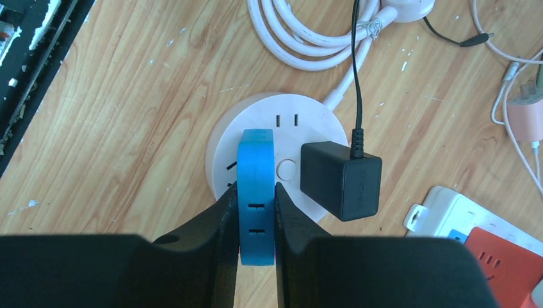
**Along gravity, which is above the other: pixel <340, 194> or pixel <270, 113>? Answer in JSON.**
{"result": "pixel <340, 194>"}

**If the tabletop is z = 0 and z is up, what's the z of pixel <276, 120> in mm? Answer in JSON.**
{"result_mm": 29}

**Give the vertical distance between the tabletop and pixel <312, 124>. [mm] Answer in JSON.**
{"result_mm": 33}

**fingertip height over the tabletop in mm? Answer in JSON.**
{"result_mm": 58}

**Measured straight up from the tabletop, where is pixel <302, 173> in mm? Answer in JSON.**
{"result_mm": 37}

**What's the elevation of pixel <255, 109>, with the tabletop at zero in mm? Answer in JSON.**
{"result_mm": 27}

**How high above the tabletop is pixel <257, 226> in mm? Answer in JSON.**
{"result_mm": 88}

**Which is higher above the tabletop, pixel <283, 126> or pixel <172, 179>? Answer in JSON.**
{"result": "pixel <283, 126>"}

